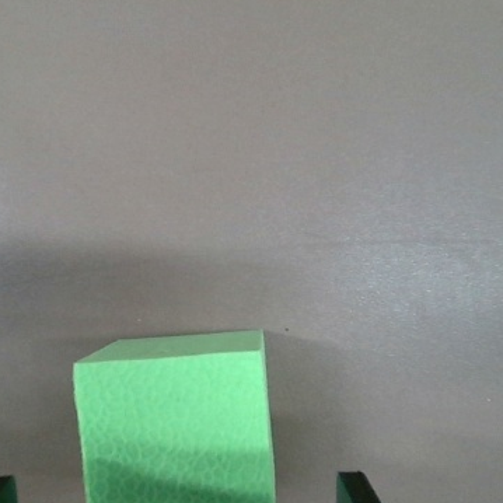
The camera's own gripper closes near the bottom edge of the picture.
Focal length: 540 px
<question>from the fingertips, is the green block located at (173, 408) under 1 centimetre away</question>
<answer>No</answer>
